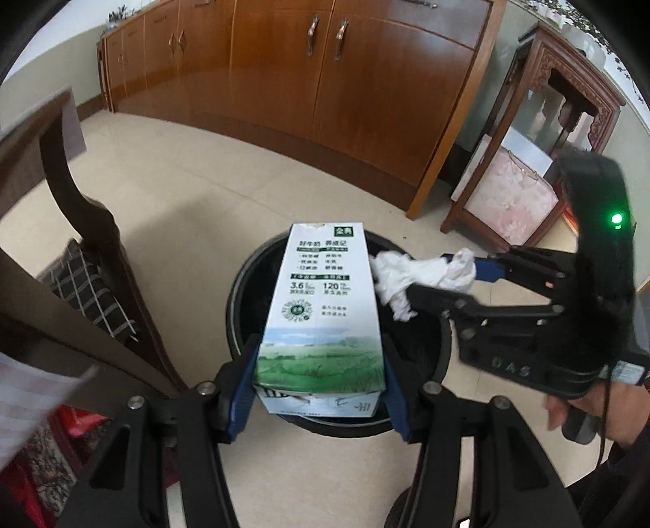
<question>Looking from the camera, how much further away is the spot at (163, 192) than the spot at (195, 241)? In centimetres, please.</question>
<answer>9.0</answer>
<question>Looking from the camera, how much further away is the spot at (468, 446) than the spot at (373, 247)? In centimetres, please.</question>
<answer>5.8</answer>
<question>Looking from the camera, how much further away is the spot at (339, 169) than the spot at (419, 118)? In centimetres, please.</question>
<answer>25.6</answer>
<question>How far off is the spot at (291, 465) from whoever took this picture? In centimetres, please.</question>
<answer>32.9</answer>
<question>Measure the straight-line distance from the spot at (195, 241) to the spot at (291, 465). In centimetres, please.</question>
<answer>53.0</answer>
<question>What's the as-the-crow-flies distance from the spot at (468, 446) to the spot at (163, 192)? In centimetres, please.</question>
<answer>107.2</answer>
